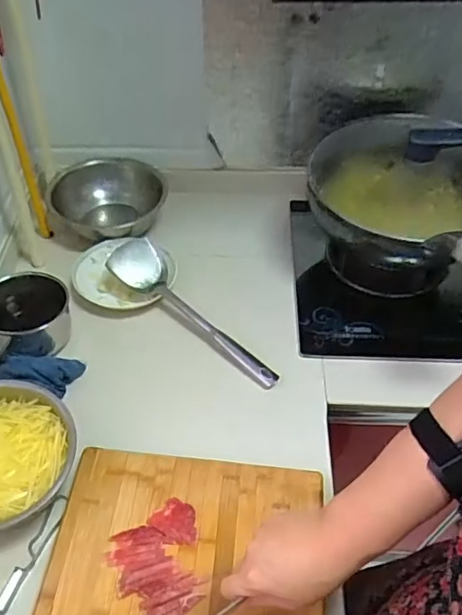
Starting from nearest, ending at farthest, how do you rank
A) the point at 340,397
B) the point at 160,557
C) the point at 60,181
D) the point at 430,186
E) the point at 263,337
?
the point at 160,557 → the point at 340,397 → the point at 263,337 → the point at 430,186 → the point at 60,181

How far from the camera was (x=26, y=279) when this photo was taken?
84.7 cm

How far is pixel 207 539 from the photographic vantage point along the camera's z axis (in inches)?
22.80

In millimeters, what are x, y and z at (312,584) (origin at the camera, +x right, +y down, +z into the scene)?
(69, 237, 406)

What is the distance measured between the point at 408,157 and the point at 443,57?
0.981ft

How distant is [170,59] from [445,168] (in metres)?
0.58

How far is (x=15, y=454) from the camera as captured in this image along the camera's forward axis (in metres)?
0.61

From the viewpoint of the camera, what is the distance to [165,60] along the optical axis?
116.5cm

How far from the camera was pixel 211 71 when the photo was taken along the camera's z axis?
3.653 ft

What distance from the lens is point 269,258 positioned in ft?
3.52

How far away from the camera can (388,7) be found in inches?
40.47

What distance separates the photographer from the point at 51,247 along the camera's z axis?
1053 mm

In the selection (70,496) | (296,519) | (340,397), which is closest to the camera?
(296,519)

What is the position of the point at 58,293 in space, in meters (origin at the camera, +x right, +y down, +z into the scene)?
(-0.290, -0.016, 0.861)

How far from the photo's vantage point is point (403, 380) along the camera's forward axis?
82.5 centimetres

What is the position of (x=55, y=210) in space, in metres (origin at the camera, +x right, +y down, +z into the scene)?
(-0.360, -0.181, 1.089)

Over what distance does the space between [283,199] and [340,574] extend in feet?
2.92

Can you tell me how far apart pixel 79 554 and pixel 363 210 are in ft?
2.36

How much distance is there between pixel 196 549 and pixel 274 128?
857mm

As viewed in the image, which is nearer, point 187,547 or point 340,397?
point 187,547

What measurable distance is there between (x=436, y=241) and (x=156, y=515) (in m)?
0.54

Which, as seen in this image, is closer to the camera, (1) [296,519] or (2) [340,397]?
(1) [296,519]

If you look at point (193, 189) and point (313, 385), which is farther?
point (193, 189)
